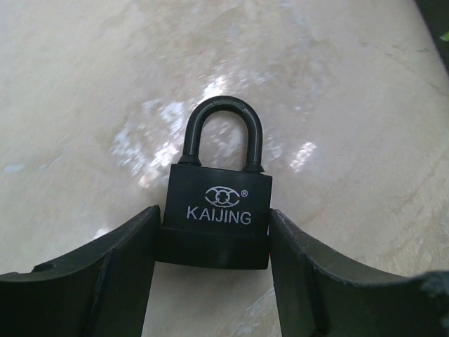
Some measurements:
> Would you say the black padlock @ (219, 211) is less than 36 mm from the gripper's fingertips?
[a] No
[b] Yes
b
